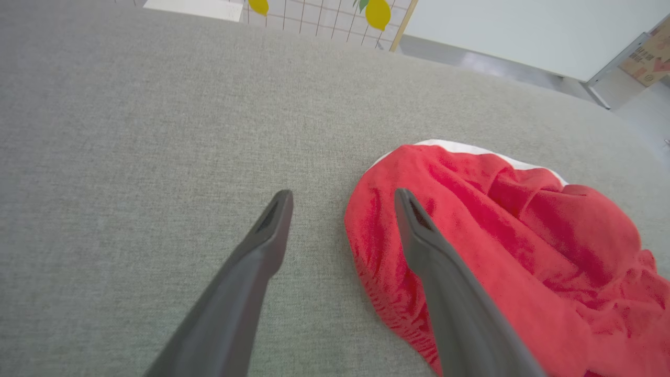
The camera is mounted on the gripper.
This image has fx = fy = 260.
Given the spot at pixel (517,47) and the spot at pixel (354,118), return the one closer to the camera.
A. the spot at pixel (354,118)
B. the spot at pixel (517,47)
A

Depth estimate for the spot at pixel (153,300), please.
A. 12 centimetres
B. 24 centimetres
A

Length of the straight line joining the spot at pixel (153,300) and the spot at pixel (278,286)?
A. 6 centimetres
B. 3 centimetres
A

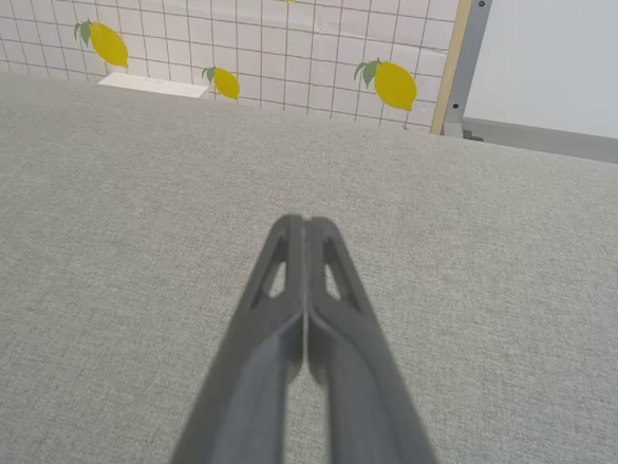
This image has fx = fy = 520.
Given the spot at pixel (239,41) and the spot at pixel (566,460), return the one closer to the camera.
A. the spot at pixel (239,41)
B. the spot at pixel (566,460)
B

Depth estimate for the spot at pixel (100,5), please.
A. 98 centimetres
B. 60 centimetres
A

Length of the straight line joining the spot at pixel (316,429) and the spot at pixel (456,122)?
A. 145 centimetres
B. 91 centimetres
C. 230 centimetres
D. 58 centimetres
B

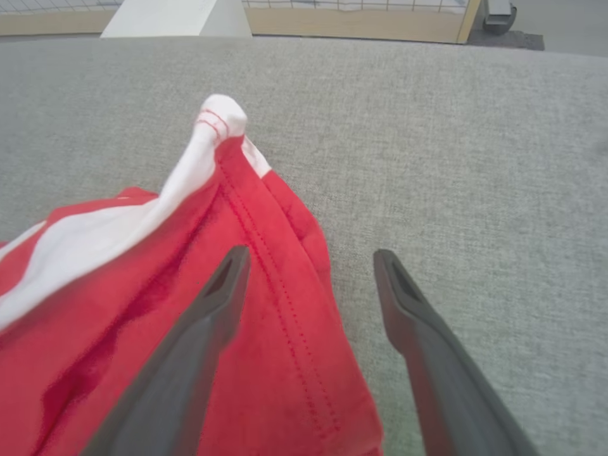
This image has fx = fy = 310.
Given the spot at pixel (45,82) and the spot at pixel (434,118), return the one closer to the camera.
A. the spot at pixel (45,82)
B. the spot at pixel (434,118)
B

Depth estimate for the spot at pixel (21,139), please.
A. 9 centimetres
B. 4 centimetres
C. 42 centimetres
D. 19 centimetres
D

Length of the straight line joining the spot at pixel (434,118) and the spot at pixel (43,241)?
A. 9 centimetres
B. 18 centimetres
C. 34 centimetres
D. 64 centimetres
B

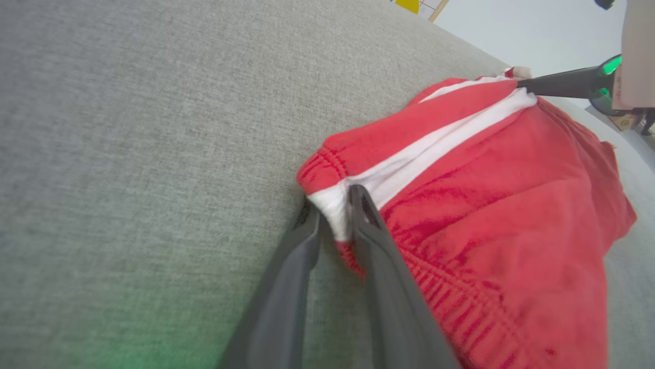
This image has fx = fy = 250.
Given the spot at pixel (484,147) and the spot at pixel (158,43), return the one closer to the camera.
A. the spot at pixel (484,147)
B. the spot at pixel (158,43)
B

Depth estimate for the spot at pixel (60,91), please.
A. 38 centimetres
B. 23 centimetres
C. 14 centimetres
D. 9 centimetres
D

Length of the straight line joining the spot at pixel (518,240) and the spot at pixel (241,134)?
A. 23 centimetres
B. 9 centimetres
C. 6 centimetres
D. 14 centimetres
D

